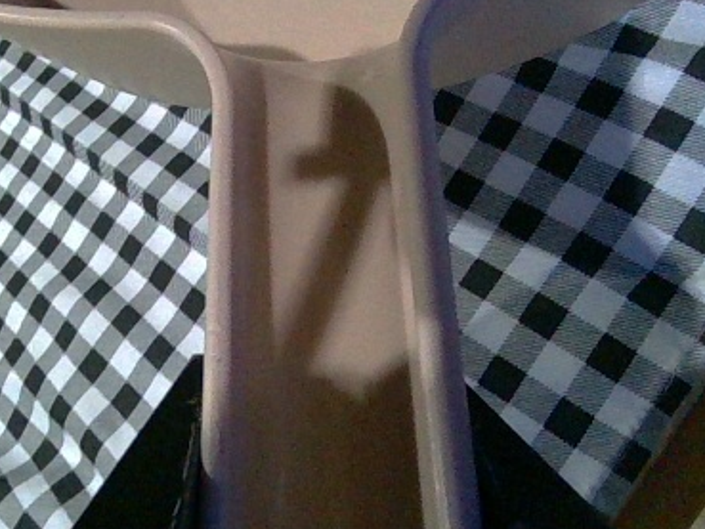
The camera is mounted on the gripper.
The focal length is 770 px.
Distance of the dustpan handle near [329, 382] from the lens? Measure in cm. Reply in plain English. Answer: The dustpan handle near [329, 382] is at a depth of 9.4 centimeters.
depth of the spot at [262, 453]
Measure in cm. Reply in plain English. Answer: The photo places the spot at [262, 453] at a depth of 8.7 centimeters.
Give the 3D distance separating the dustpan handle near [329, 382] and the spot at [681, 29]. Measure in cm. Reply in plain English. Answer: The vector from the dustpan handle near [329, 382] to the spot at [681, 29] has a length of 17.5 centimeters.
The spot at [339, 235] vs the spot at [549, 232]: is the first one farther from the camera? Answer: no
